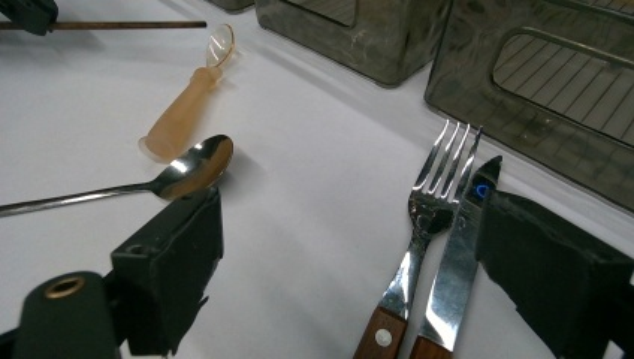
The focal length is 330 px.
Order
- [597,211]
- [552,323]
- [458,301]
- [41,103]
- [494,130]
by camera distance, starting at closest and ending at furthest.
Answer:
[552,323]
[458,301]
[597,211]
[494,130]
[41,103]

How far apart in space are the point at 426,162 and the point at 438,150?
0.01m

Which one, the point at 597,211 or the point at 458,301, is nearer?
the point at 458,301

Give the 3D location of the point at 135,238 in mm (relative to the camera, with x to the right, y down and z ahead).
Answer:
(-35, 12, 63)

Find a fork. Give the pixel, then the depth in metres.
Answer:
[429, 202], 0.158 metres

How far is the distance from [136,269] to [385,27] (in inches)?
7.40

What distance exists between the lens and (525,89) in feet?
0.70

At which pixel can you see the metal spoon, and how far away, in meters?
(187, 171), 0.161 meters

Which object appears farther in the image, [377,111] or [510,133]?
[377,111]

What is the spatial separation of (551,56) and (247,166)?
0.763 ft

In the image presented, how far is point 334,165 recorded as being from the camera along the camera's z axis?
0.589ft

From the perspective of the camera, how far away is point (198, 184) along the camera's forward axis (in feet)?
0.53

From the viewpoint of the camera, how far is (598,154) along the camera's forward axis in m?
0.15

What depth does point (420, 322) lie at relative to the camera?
0.12m

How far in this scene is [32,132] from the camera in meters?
0.21

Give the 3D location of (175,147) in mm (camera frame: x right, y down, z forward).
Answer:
(-79, -18, 183)

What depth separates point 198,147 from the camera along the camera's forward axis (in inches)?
6.44

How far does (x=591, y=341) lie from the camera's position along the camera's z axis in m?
0.06

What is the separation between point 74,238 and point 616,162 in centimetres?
25.4
